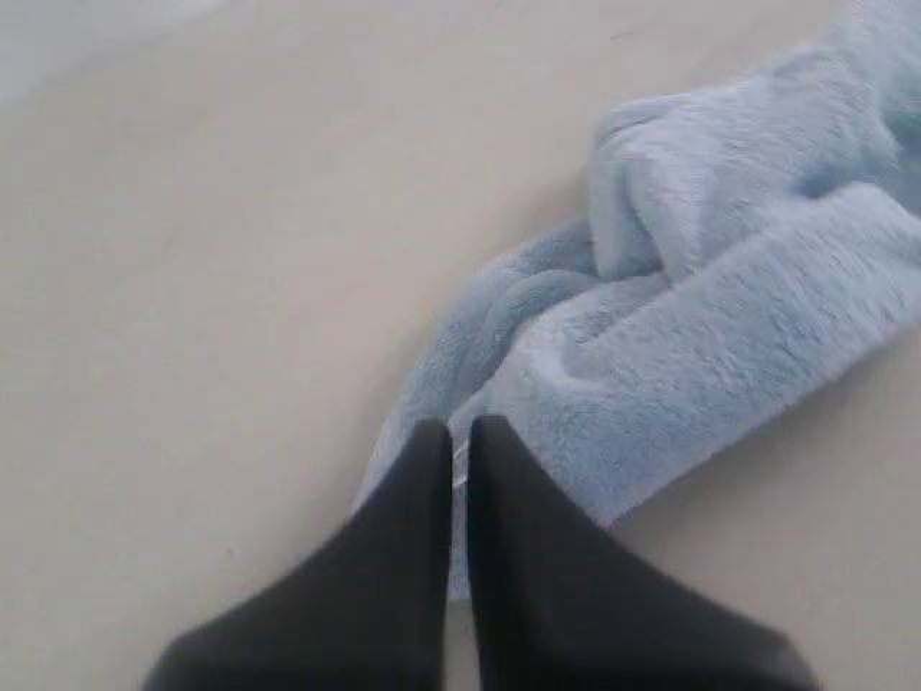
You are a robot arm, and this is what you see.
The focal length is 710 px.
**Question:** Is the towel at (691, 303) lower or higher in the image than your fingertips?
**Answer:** higher

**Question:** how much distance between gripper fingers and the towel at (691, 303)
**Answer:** 6.1 inches

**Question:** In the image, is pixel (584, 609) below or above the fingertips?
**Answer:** below

